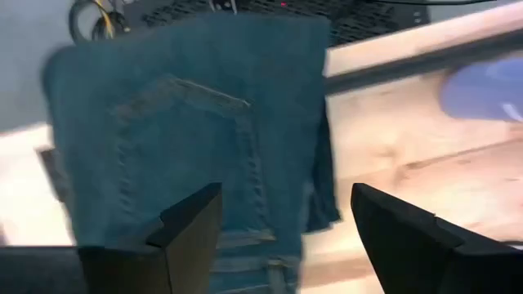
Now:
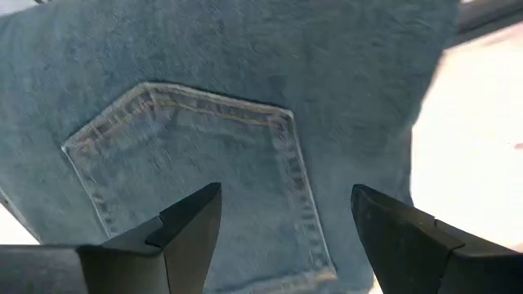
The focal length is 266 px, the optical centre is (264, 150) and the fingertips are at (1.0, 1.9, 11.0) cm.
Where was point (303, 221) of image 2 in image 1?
[251, 184]
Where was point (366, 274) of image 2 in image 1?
[298, 240]
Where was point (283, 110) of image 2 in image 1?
[245, 102]
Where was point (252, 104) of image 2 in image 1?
[228, 96]
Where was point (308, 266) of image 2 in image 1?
[253, 224]
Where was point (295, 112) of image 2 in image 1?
[251, 102]
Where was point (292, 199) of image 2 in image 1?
[244, 164]
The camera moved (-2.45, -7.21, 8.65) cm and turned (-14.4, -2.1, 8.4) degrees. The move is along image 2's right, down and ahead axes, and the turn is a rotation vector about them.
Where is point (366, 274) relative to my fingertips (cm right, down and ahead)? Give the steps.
Match in image 1: (298, 240)
Lens distortion: small
Corrected for the turn = (298, 240) rotated by (14.4, 2.1, -8.4) degrees = (314, 164)
Disparity in y = 164 - 274 = -110 px
Pixels from centre = 164 - 150 = 14 px
Depth = (focal length · move down - pixels from centre · move ahead) / disparity = (266 · (-7.21) - 14 · 8.65) / (-110) = (-1917.86 - 121.1) / (-110) = -2038.96 / (-110) = 18.5 cm
Right of the camera ≈ 7.2 cm
Down from the camera ≈ 8.8 cm
Offset = (right, down, depth) - fingertips = (7.2, 8.8, 18.5) - (1.0, 1.9, 11.0) = (6.2, 6.9, 7.5) cm
If I closed now, would that point be between the fingertips? no
